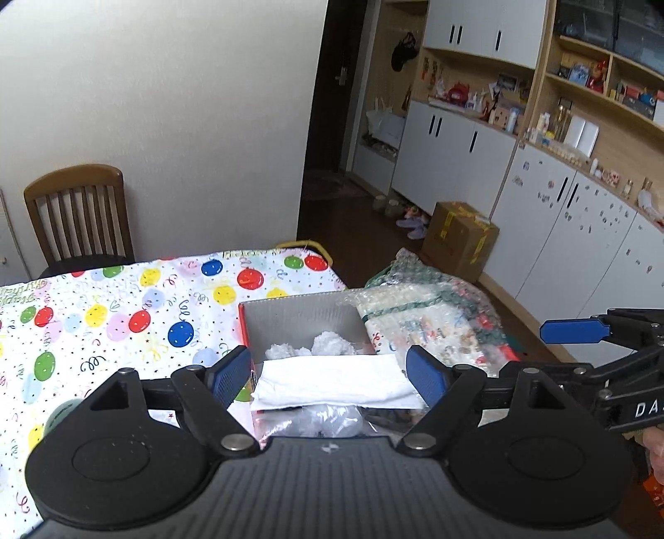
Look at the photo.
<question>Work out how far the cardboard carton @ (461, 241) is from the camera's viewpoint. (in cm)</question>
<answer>167.5 cm</answer>
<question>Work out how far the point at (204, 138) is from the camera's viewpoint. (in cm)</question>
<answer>98.7 cm</answer>
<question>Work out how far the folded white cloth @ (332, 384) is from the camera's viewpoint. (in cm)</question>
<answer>22.9 cm</answer>
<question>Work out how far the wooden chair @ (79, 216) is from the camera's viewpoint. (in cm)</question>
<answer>87.8 cm</answer>
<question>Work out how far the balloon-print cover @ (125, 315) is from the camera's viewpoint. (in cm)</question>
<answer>39.0 cm</answer>
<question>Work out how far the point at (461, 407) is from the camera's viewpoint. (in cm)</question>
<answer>7.3 cm</answer>
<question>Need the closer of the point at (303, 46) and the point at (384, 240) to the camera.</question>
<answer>The point at (303, 46)</answer>
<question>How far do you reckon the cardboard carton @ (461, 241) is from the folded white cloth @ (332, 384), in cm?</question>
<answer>165.9 cm</answer>
